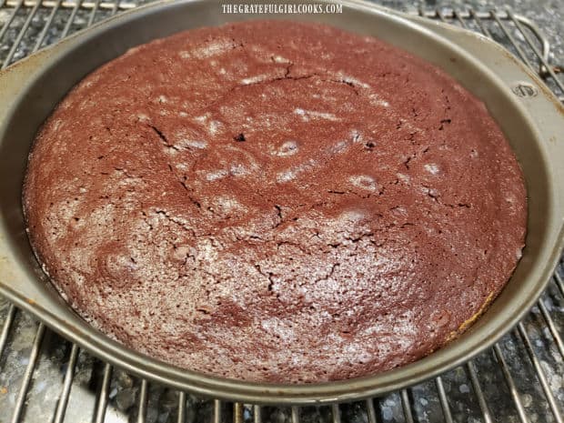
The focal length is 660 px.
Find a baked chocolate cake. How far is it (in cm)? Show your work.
Location: (275, 203)
Endpoints: (27, 188), (522, 217)
Size in the image = √((522 − 27)² + (217 − 188)²) = 496 px
Actual size ≈ 22.3 cm
Distance from the camera = focal length × actual size / size in the image = 660 × 22.3 / 496 = 29.7 cm
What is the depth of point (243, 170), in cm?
30.1
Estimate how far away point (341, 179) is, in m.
0.301
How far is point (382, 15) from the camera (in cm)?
37.5
